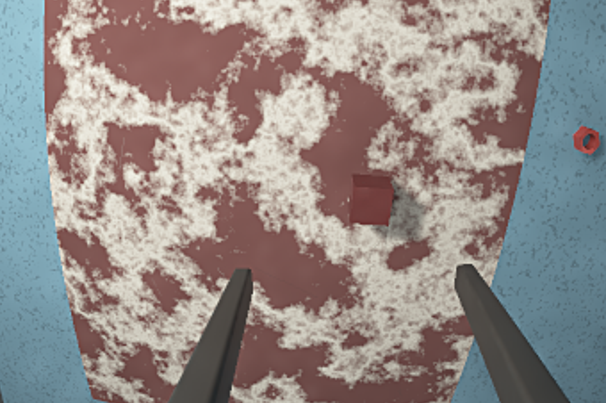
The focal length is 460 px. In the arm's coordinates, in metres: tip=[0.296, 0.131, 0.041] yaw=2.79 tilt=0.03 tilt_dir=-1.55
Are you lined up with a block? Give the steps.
Block: pixel (369, 200)
Spot straight below the gripper: (344, 171)
Offset right in the image ≈ 0.014 m
Offset up in the image ≈ -0.010 m
Image right, in the arm's axes = (cos(yaw), sin(yaw)) = (cos(2.79), sin(2.79)) = (-0.939, 0.344)
Image up, in the arm's axes = (-sin(yaw), cos(yaw)) = (-0.344, -0.939)
Move = offset right × image right + offset up × image up = 0.014 × (-0.939, 0.344) + (-0.010) × (-0.344, -0.939) = (-0.010, 0.014) m
Goal = tip + move = (0.296, 0.131) + (-0.010, 0.014) = (0.286, 0.145) m
Length of the move = √((-0.010)² + 0.014²) = 0.017 m
Lined up (within 0.02 m)? 0.017 < 0.02, so yes
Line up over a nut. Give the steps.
Nut: pixel (592, 141)
Spot straight below the gripper: (344, 171)
Offset right in the image ≈ 0.168 m
Offset up in the image ≈ 0.022 m
Image right, in the arm's axes = (cos(yaw), sin(yaw)) = (cos(2.79), sin(2.79)) = (-0.939, 0.344)
Image up, in the arm's axes = (-sin(yaw), cos(yaw)) = (-0.344, -0.939)
Move = offset right × image right + offset up × image up = 0.168 × (-0.939, 0.344) + 0.022 × (-0.344, -0.939) = (-0.165, 0.037) m
Goal = tip + move = (0.296, 0.131) + (-0.165, 0.037) = (0.131, 0.168) m
Length of the move = √((-0.165)² + 0.037²) = 0.169 m
Lined up before the move (within 0.02 m)? 0.169 ≥ 0.02, so no
